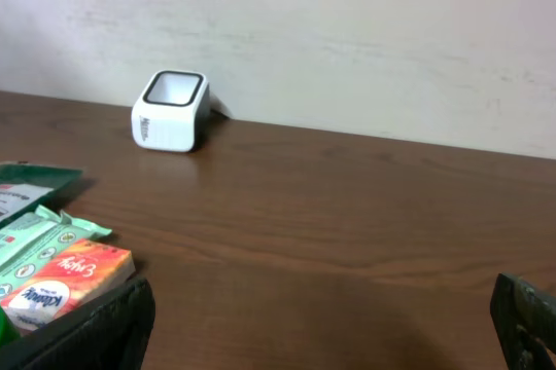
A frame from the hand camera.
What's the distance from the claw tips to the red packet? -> Estimated at 24.3 centimeters.
